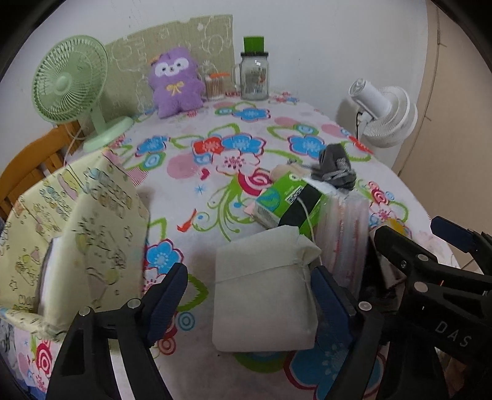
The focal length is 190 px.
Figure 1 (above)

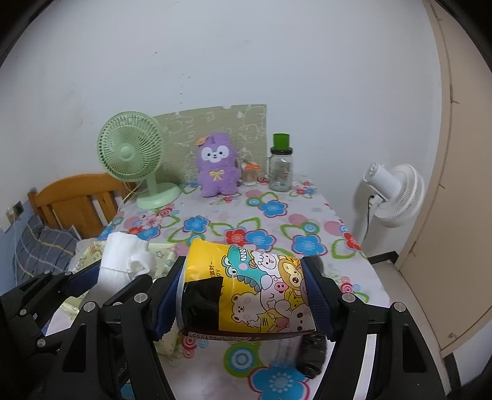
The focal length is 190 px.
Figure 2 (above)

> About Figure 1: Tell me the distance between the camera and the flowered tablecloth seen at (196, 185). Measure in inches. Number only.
9.1
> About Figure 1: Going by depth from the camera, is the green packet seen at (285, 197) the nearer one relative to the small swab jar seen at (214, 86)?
yes
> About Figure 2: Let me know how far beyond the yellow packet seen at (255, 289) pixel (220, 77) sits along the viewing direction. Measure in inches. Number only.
17.6
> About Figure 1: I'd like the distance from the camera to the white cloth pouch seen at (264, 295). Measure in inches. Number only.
4.5
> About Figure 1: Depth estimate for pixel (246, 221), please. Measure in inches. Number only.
7.6
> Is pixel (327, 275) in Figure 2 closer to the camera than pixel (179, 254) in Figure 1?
no
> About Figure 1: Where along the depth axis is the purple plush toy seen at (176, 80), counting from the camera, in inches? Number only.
14.1
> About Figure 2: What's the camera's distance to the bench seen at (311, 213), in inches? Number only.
20.2
